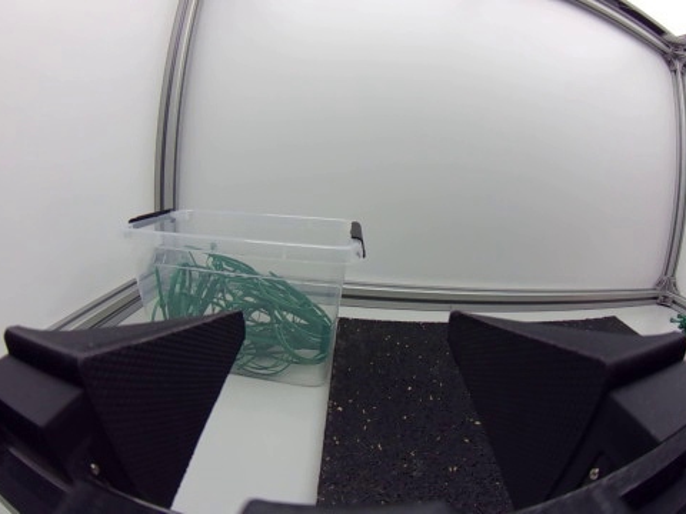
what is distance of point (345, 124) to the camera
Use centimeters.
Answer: roughly 57.5 centimeters
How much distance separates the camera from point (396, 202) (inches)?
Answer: roughly 24.1 inches
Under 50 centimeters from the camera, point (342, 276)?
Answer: yes
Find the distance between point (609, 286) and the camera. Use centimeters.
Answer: roughly 64.2 centimeters
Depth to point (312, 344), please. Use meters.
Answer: roughly 0.341 meters
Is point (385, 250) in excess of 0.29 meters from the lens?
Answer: yes
